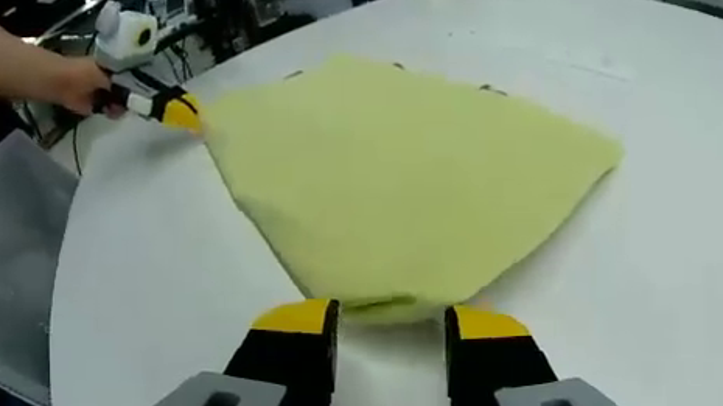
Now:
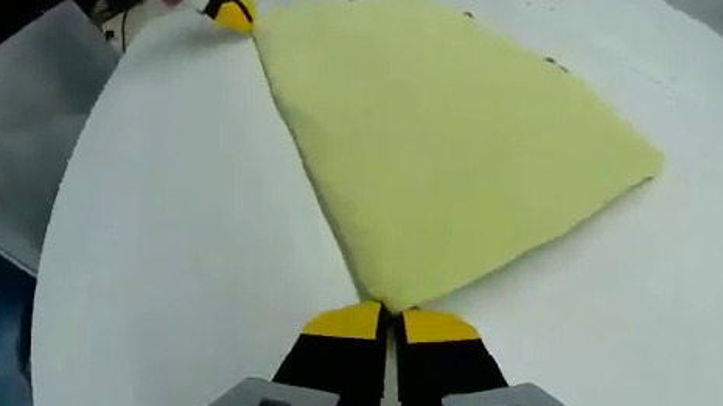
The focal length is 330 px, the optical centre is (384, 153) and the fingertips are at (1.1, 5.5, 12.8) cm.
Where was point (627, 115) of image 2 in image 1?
[572, 116]
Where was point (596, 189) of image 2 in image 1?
[557, 199]
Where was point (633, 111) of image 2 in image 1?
[578, 109]
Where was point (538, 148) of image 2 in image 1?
[488, 180]
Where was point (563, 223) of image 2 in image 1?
[534, 238]
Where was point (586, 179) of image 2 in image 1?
[545, 194]
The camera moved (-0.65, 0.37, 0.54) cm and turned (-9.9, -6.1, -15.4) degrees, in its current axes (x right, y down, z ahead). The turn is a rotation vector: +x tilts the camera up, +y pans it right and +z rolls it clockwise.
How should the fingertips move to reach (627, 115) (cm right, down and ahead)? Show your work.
In image 1: (572, 116)
Lens distortion: too large to triangulate
Depth ≈ 20.5 cm
Right of the camera ≈ 18.9 cm
Down from the camera ≈ -2.9 cm
From the fingertips = (right, down, depth) - fingertips = (18.9, -2.9, 20.5) - (1.1, 5.5, 12.8) = (17.8, -8.4, 7.7) cm
Between the fingers? no
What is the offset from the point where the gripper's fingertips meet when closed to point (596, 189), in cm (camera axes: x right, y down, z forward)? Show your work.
In image 1: (557, 199)
Lens distortion: too large to triangulate
Depth ≈ 14.9 cm
Right of the camera ≈ 11.3 cm
Down from the camera ≈ 1.9 cm
From the fingertips = (right, down, depth) - fingertips = (11.3, 1.9, 14.9) - (1.1, 5.5, 12.8) = (10.2, -3.6, 2.1) cm
Between the fingers? no
